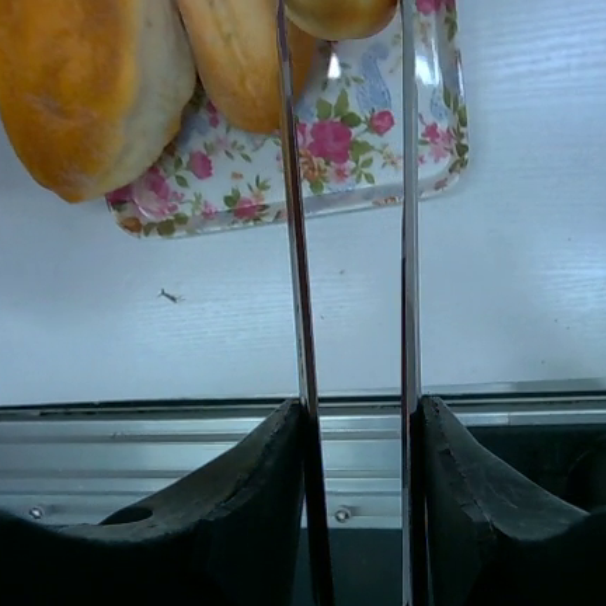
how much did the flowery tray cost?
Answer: i can't tell its price from a photo.
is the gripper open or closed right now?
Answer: it looks open
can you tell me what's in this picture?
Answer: a gripper with two long thin metal fingers reaches over a white surface toward a flower-patterned tray with what look like bread rolls on and around it.
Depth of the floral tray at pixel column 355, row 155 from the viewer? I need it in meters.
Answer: 0.311 metres.
